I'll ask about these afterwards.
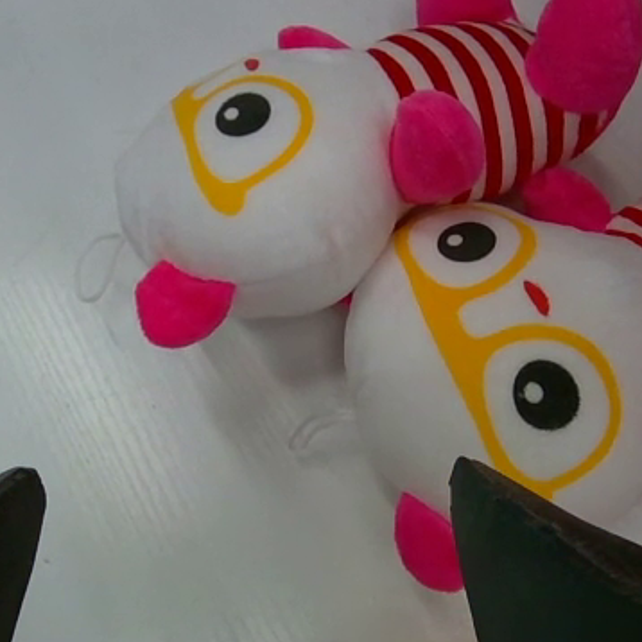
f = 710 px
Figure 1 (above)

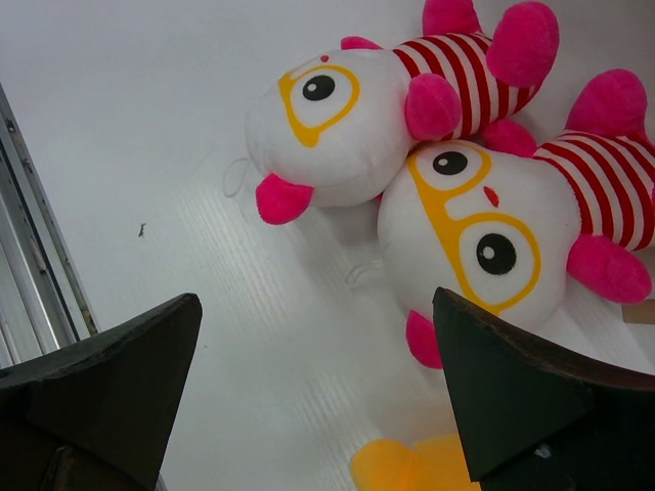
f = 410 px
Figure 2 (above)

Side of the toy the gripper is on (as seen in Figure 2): left
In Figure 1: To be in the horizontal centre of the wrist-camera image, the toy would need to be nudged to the left.
